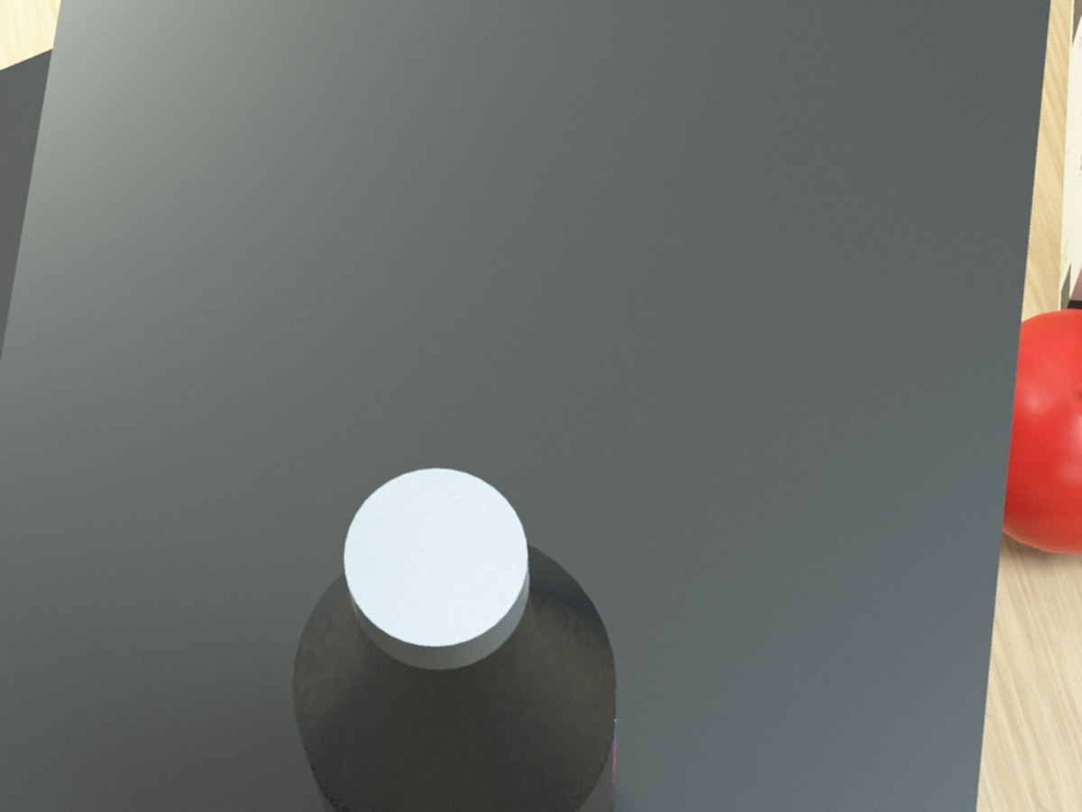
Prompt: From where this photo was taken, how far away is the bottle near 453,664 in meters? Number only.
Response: 0.69

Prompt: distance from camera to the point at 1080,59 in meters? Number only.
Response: 1.38

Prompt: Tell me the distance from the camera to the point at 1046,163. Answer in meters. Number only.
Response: 1.41

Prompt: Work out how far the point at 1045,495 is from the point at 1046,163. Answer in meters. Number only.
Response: 0.15

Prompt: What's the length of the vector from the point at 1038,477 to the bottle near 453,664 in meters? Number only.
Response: 0.65

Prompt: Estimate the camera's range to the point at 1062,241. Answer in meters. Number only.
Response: 1.40

